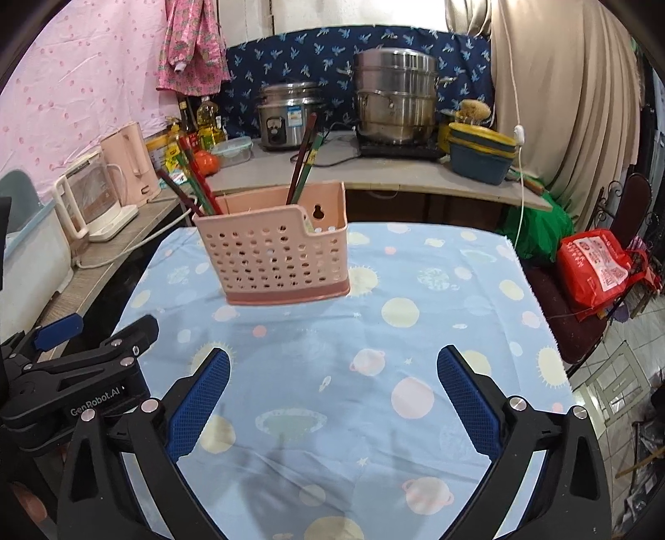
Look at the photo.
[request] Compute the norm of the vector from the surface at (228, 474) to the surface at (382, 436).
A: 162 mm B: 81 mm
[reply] A
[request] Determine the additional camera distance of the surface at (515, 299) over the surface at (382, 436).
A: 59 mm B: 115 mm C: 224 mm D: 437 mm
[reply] B
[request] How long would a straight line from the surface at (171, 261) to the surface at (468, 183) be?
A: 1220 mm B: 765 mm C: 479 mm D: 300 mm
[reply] B
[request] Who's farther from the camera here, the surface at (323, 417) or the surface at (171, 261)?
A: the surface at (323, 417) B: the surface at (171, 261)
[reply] B
